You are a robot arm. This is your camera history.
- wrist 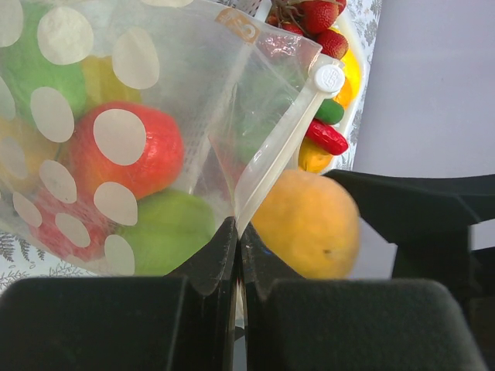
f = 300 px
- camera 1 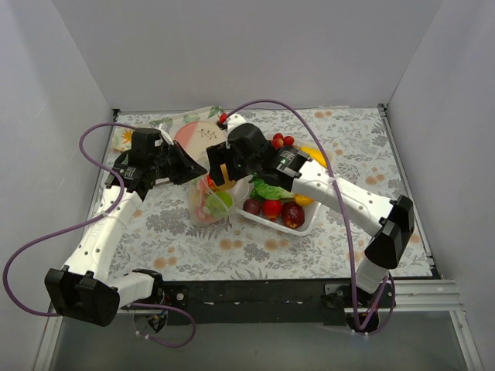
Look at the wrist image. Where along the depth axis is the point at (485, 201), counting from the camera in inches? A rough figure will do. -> 6
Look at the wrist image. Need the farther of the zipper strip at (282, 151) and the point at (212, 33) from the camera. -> point at (212, 33)
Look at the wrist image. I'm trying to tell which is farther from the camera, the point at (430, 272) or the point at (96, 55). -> point at (430, 272)
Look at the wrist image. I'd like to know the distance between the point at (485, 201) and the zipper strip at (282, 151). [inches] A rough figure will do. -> 5
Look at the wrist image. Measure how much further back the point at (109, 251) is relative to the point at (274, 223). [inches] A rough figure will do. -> 1
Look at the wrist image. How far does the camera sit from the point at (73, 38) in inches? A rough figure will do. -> 6
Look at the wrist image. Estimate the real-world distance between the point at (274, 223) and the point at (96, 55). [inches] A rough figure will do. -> 5
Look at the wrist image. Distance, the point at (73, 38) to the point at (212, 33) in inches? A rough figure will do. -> 3
